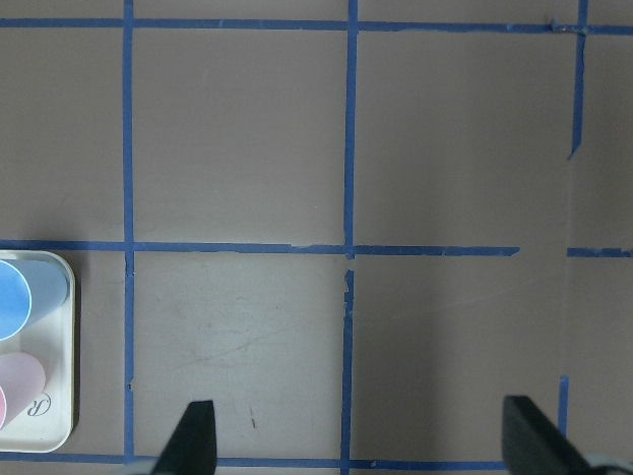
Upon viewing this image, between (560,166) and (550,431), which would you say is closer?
(550,431)

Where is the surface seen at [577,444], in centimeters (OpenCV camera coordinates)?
(29.2, 23.2, 52.2)

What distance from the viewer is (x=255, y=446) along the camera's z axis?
526 mm

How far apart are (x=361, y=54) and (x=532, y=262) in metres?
0.29

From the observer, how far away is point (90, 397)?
525 millimetres

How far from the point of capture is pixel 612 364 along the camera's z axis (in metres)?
0.52

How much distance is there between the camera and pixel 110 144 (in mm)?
511

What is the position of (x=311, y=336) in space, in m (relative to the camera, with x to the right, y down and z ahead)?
(-0.006, 0.109, 0.519)

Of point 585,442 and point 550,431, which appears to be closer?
point 550,431

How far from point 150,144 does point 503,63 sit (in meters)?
0.39

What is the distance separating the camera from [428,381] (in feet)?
1.71

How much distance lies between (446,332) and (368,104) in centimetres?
26.2

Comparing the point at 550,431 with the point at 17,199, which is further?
the point at 17,199

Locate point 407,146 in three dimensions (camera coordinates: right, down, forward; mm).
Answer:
(99, -98, 508)

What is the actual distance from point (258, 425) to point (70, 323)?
0.766ft

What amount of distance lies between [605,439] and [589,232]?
0.767 ft

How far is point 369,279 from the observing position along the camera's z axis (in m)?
0.52

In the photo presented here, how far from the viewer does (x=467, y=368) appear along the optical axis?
20.44 inches

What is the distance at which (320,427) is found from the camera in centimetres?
52.4

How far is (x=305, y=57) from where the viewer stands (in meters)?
0.51

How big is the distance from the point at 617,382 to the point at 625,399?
0.02 metres
